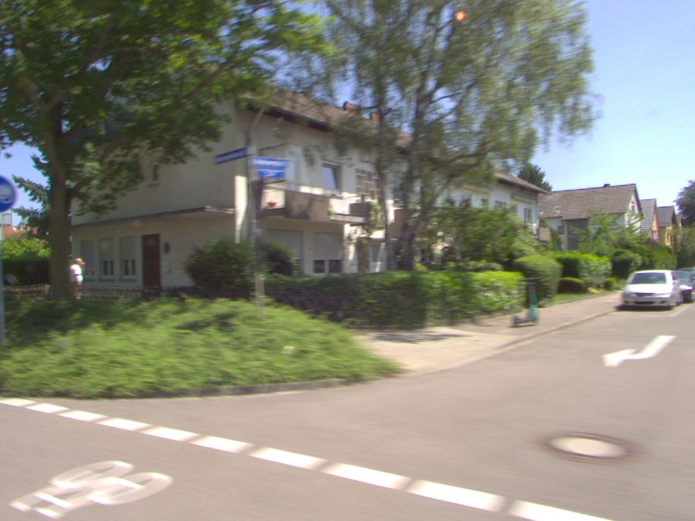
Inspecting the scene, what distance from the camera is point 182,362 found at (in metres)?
6.96

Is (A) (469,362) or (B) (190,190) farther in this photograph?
(B) (190,190)

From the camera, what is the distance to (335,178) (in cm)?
2149

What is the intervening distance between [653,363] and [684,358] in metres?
0.83

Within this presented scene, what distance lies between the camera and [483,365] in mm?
9006

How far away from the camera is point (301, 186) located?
19.2 m

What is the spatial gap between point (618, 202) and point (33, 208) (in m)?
56.9

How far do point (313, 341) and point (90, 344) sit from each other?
10.7 feet

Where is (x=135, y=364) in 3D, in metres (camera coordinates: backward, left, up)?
(-6.91, 2.90, -1.36)

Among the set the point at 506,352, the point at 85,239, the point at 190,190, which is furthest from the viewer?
the point at 85,239

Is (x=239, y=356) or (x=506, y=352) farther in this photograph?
(x=506, y=352)

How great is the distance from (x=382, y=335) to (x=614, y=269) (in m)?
29.9

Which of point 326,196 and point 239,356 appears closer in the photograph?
point 239,356

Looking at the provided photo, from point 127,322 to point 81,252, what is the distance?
17425mm

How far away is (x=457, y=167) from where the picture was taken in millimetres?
14382

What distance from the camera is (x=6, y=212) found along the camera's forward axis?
7.89 meters

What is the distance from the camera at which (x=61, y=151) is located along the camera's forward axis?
434 inches

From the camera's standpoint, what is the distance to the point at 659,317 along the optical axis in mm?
17313

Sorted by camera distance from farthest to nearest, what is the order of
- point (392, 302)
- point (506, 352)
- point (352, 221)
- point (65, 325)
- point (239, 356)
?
point (352, 221), point (392, 302), point (506, 352), point (65, 325), point (239, 356)

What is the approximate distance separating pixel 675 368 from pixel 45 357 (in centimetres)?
956

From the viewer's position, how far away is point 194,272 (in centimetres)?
1363

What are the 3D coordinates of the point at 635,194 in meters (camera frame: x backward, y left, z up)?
(-60.85, -32.93, 7.23)

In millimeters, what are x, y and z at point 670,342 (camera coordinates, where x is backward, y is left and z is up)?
(-11446, -6932, -1692)
